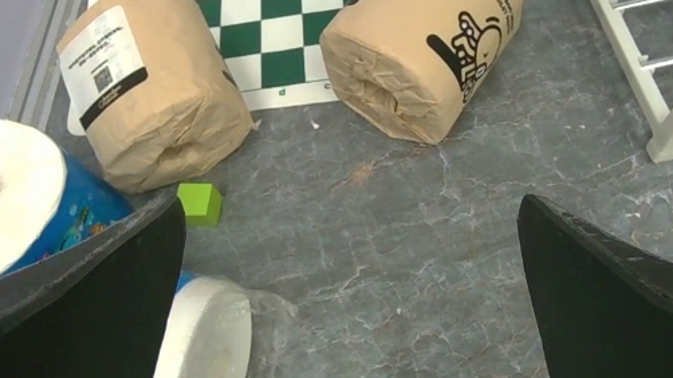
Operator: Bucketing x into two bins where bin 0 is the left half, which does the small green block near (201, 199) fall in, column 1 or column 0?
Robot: Column 0
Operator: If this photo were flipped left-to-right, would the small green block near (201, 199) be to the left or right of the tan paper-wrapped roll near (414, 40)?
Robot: Right
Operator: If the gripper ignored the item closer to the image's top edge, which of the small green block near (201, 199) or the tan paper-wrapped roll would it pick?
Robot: The small green block
